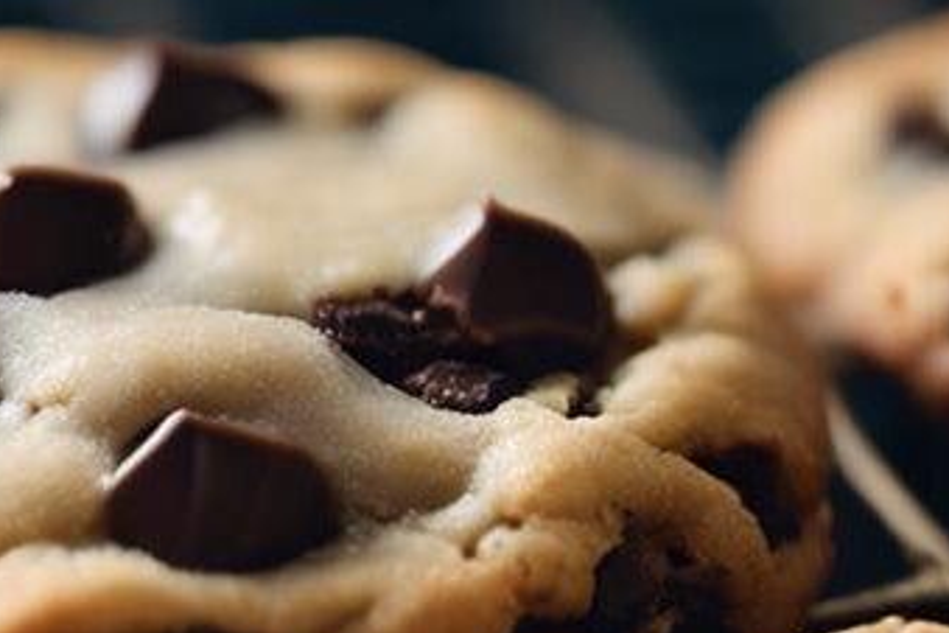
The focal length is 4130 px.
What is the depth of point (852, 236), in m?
0.27
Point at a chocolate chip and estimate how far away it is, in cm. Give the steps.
Pixel: (219, 497)
Edges: (110, 488), (334, 508)
Apparent size = √((334 - 110)² + (508 - 488)²) = 225 px
Physical size ≈ 1.2 cm
Distance = focal length · physical size / apparent size = 4130 · 1.2 / 225 = 22.0 cm
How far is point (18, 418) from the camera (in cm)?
23.0
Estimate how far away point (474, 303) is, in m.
0.24
